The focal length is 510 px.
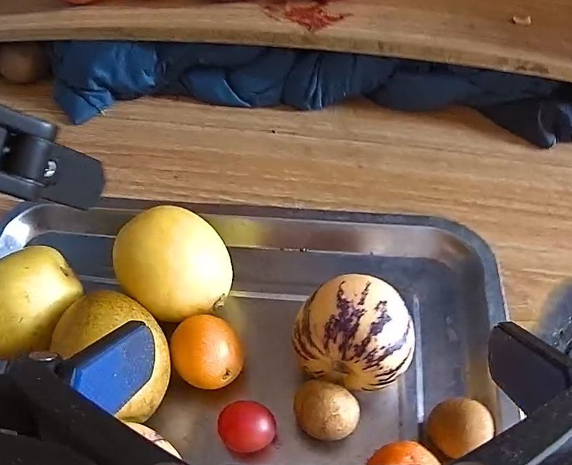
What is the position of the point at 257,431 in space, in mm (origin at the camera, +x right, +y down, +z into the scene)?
(-13, 84, 207)

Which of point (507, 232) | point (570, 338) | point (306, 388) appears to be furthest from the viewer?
point (507, 232)

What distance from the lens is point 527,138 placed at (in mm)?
348

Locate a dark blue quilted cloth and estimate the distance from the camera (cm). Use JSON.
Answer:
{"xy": [315, 84], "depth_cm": 36.5}

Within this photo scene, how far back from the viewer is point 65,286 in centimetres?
23.5

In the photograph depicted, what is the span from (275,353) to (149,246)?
8.0 centimetres

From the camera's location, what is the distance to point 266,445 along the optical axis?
0.210 meters

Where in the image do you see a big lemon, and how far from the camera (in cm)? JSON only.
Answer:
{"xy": [172, 262], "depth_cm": 23.4}

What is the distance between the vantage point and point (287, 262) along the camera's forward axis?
287mm

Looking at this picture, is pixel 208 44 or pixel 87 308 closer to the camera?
pixel 87 308

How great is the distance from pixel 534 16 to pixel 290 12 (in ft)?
0.630

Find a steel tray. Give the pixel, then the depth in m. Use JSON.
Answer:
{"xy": [461, 272], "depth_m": 0.271}

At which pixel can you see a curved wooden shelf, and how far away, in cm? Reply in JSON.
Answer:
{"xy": [523, 16], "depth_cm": 34.8}

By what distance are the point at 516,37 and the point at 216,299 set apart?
0.897 feet

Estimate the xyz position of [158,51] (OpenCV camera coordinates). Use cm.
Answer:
(-10.0, -13.7, 37.3)

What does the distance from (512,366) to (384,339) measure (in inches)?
3.67

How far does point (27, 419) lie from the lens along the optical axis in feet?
0.267

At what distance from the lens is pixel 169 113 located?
0.388 m

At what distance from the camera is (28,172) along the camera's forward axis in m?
0.131

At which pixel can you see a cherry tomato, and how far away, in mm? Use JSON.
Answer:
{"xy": [246, 425], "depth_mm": 208}

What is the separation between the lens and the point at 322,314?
21.2cm

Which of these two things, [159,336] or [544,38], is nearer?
[159,336]

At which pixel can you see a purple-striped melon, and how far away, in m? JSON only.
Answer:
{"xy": [354, 334], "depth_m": 0.204}
